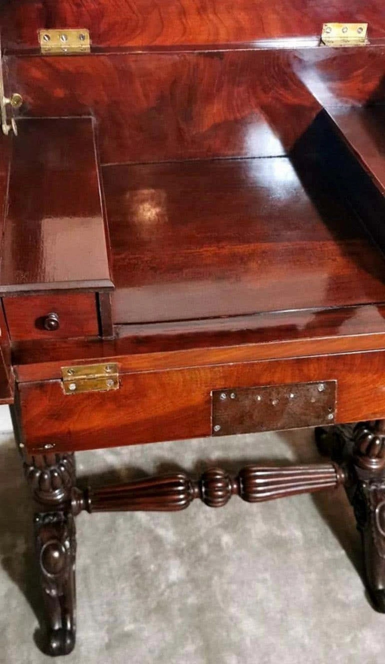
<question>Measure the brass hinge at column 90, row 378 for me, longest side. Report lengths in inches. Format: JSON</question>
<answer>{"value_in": 2.6}</answer>
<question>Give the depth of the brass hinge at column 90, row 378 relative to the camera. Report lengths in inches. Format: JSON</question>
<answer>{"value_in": 43.6}</answer>
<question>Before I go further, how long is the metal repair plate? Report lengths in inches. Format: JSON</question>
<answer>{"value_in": 6.0}</answer>
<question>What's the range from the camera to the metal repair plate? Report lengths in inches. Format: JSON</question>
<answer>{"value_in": 46.8}</answer>
